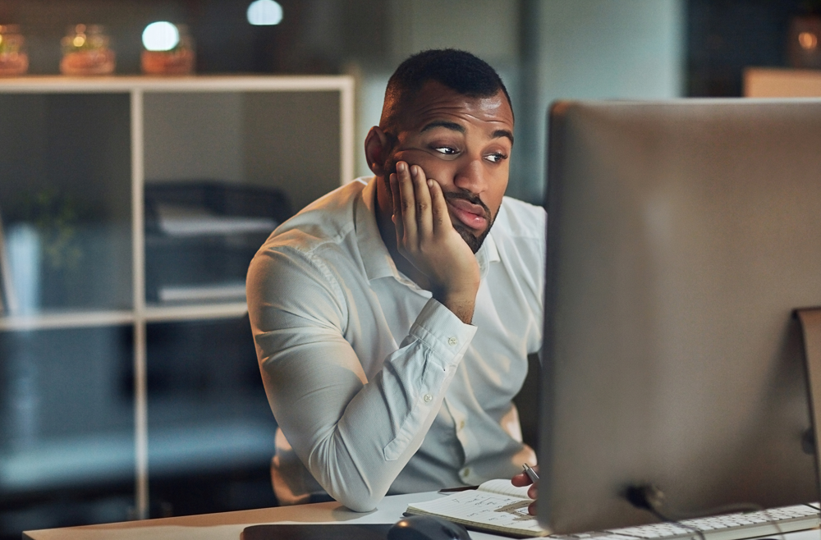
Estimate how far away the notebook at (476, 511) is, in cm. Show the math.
Endpoints: (407, 507), (548, 534)
Real size ≈ 15.9 cm
Apparent size = √((548 − 407)² + (534 − 507)²) = 144 px
Focal length ≈ 2000 px
Distance = focal length × real size ÷ apparent size = 2000 × 15.9 ÷ 144 = 220.8 cm
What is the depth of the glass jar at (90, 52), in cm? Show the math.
Endpoints: (61, 51), (114, 51)
Real size ≈ 8.0 cm
Apparent size = 114 − 61 = 53 px
Distance = focal length × real size ÷ apparent size = 2000 × 8.0 ÷ 53 = 301.9 cm
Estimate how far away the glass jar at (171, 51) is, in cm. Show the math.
Endpoints: (141, 55), (195, 55)
Real size ≈ 8.3 cm
Apparent size = 195 − 141 = 54 px
Distance = focal length × real size ÷ apparent size = 2000 × 8.3 ÷ 54 = 307.4 cm
